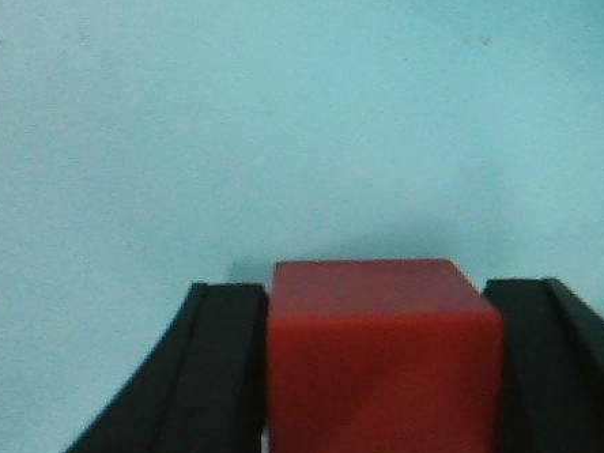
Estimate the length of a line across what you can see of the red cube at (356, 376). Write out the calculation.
Actual size ≈ 3.4 cm
Opposite edges: (268, 376), (499, 376)
Apparent size = 499 - 268 = 231 px
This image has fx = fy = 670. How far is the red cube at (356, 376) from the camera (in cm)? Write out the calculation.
Depth = focal length * actual size / apparent size = 670 * 3.4 / 231 = 9.9 cm
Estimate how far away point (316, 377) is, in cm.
9.6
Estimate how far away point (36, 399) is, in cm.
14.1
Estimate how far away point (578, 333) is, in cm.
9.4
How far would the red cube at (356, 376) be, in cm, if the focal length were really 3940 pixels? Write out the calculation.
Depth = focal length * actual size / apparent size = 3940 * 3.4 / 231 = 58.0 cm
